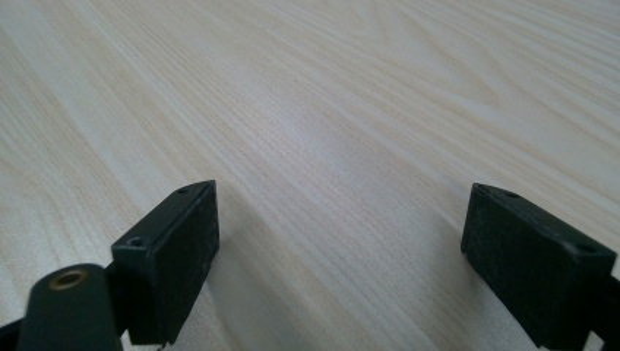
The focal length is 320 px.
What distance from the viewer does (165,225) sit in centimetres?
6.5

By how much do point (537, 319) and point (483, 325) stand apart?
3.4 cm

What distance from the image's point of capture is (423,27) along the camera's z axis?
0.511ft

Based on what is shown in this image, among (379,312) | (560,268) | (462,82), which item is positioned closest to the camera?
(560,268)

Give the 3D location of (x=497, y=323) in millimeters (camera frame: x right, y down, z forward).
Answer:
(55, 43, 92)

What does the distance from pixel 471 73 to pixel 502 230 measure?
9.3 centimetres

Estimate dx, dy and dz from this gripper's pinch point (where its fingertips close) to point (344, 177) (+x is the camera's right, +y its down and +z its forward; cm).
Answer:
(0.4, -0.6, 0.3)

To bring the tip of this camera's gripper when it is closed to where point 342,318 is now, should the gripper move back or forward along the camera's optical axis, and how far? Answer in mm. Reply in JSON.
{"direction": "back", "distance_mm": 20}

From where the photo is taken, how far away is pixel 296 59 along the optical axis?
14.5 cm

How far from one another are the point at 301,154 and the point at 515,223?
0.238 ft

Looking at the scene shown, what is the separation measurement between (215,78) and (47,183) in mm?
74

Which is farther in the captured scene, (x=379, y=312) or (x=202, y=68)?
(x=202, y=68)

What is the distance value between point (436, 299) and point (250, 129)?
88mm

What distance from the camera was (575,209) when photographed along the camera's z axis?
4.28 inches

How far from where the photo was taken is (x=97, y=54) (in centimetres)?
14.6

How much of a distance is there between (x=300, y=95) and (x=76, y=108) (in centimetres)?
9.3

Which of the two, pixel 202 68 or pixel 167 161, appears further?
pixel 202 68

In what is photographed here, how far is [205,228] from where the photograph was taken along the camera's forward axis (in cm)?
8.0

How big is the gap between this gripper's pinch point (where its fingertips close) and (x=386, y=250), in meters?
0.026

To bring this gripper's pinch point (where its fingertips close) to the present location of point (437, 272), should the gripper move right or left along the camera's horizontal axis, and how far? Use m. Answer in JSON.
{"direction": "right", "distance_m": 0.031}

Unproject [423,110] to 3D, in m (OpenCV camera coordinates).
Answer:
(0.047, -0.027, 0.130)

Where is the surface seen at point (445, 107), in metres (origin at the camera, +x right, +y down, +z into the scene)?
(0.056, -0.028, 0.131)

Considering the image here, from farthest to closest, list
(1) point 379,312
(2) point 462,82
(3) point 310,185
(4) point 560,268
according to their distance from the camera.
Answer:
(2) point 462,82 → (3) point 310,185 → (1) point 379,312 → (4) point 560,268

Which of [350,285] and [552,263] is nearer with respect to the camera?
[552,263]

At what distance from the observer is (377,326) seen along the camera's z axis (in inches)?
3.61

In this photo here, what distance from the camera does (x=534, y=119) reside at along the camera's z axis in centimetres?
12.8

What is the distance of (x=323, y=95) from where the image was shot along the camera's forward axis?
13.4 cm
